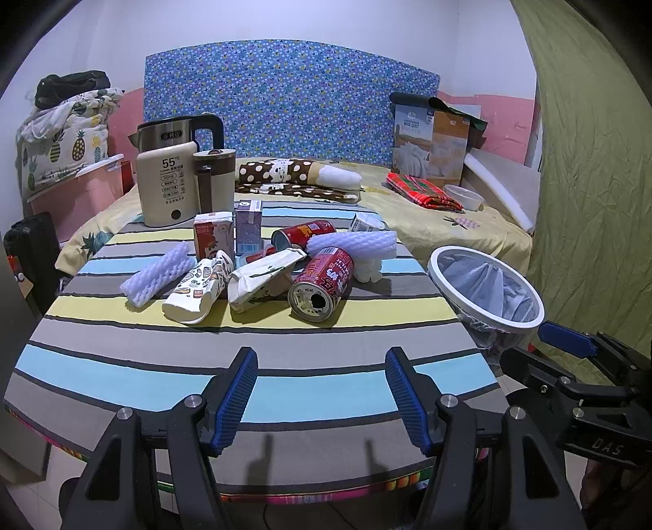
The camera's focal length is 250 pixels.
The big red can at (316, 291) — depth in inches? About 9.4 inches
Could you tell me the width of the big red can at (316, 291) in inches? About 1.8 inches
